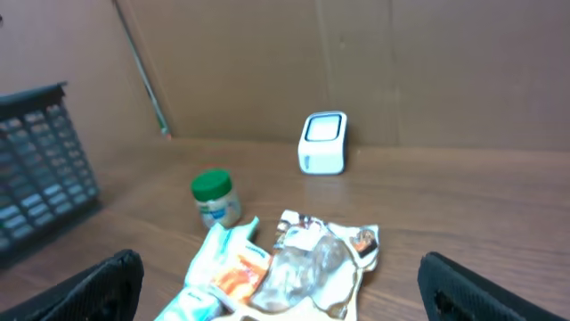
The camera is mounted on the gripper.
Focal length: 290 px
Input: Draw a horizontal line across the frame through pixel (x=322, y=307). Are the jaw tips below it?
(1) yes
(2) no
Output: 2
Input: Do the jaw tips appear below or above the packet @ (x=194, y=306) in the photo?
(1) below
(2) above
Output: 2
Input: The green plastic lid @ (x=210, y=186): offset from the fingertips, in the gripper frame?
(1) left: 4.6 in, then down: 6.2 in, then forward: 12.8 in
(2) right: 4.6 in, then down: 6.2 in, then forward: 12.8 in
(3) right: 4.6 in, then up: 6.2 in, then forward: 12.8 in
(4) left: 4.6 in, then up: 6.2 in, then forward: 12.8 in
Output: 1
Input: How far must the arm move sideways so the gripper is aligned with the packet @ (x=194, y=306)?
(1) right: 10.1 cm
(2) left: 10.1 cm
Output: 2
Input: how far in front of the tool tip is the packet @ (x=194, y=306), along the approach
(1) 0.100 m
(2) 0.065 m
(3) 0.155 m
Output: 3
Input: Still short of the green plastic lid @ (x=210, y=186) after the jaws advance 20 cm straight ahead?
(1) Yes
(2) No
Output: 1
